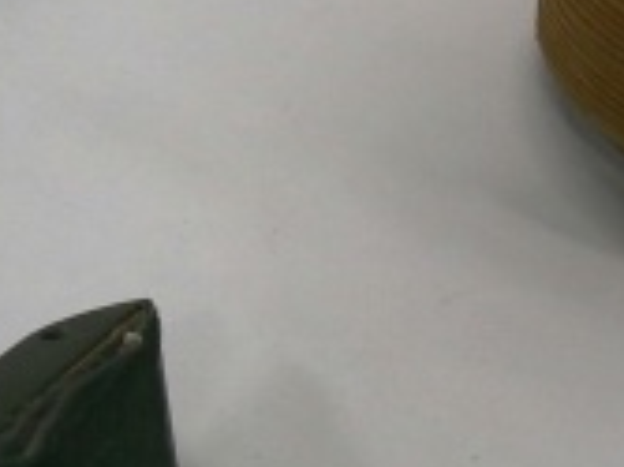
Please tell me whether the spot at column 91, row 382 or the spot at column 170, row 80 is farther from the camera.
spot at column 170, row 80
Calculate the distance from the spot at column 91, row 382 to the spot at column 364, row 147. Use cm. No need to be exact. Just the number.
7
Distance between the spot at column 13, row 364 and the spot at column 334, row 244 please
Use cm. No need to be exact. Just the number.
5
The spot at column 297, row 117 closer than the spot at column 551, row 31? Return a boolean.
false
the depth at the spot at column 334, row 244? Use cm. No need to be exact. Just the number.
12
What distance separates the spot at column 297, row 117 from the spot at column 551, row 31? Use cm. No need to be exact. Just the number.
4
